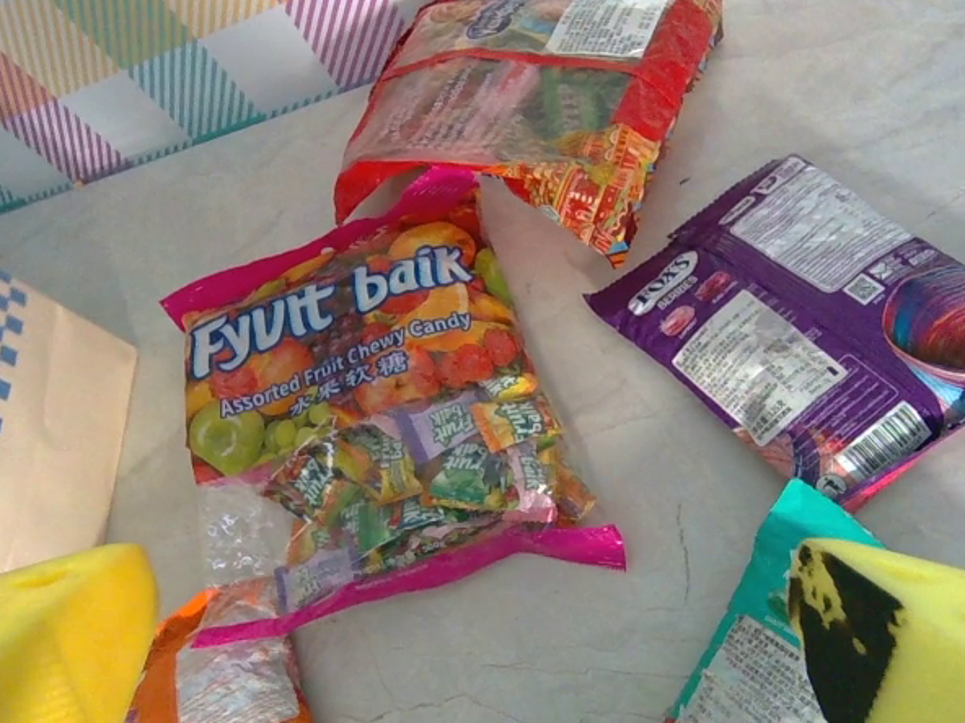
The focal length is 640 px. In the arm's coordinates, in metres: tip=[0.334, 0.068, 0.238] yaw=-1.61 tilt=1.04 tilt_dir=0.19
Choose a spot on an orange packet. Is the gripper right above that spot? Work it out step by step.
Orange packet: at (193, 694)
Spot straight below the gripper: (662, 664)
Error right in the picture ≈ -0.222 m
Error up in the picture ≈ -0.009 m
Picture right, in the arm's axes = (cos(yaw), sin(yaw)) = (cos(-1.61), sin(-1.61)) = (-0.039, -0.999)
Picture up, in the arm's axes = (-sin(yaw), cos(yaw)) = (0.999, -0.039)
Move = error right · picture right + error up · picture up = -0.222 · (-0.039, -0.999) + (-0.009) · (0.999, -0.039) = (0.000, 0.222) m
New position = tip + move = (0.334, 0.068) + (0.000, 0.222) = (0.334, 0.290) m
Distance to move = √(0.000² + 0.222²) = 0.222 m
Lined up (within 0.02 m)? 0.222 ≥ 0.02, so no
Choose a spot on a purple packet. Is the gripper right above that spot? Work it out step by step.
Purple packet: at (802, 326)
Spot straight below the gripper: (662, 664)
Error right in the picture ≈ 0.087 m
Error up in the picture ≈ 0.130 m
Picture right, in the arm's axes = (cos(yaw), sin(yaw)) = (cos(-1.61), sin(-1.61)) = (-0.039, -0.999)
Picture up, in the arm's axes = (-sin(yaw), cos(yaw)) = (0.999, -0.039)
Move = error right · picture right + error up · picture up = 0.087 · (-0.039, -0.999) + 0.130 · (0.999, -0.039) = (0.126, -0.092) m
New position = tip + move = (0.334, 0.068) + (0.126, -0.092) = (0.460, -0.024) m
Distance to move = √(0.126² + (-0.092)²) = 0.156 m
Lined up (within 0.02 m)? 0.156 ≥ 0.02, so no
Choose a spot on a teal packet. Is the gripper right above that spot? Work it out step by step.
Teal packet: at (744, 660)
Spot straight below the gripper: (662, 664)
Error right in the picture ≈ 0.033 m
Error up in the picture ≈ -0.002 m
Picture right, in the arm's axes = (cos(yaw), sin(yaw)) = (cos(-1.61), sin(-1.61)) = (-0.039, -0.999)
Picture up, in the arm's axes = (-sin(yaw), cos(yaw)) = (0.999, -0.039)
Move = error right · picture right + error up · picture up = 0.033 · (-0.039, -0.999) + (-0.002) · (0.999, -0.039) = (-0.003, -0.033) m
New position = tip + move = (0.334, 0.068) + (-0.003, -0.033) = (0.331, 0.035) m
Distance to move = √((-0.003)² + (-0.033)²) = 0.033 m
Lined up (within 0.02 m)? 0.033 ≥ 0.02, so no
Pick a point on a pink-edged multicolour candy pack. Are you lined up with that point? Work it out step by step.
Pink-edged multicolour candy pack: at (378, 430)
Spot straight below the gripper: (662, 664)
Error right in the picture ≈ -0.112 m
Error up in the picture ≈ 0.104 m
Picture right, in the arm's axes = (cos(yaw), sin(yaw)) = (cos(-1.61), sin(-1.61)) = (-0.039, -0.999)
Picture up, in the arm's axes = (-sin(yaw), cos(yaw)) = (0.999, -0.039)
Move = error right · picture right + error up · picture up = -0.112 · (-0.039, -0.999) + 0.104 · (0.999, -0.039) = (0.108, 0.108) m
New position = tip + move = (0.334, 0.068) + (0.108, 0.108) = (0.442, 0.176) m
Distance to move = √(0.108² + 0.108²) = 0.153 m
Lined up (within 0.02 m)? 0.153 ≥ 0.02, so no
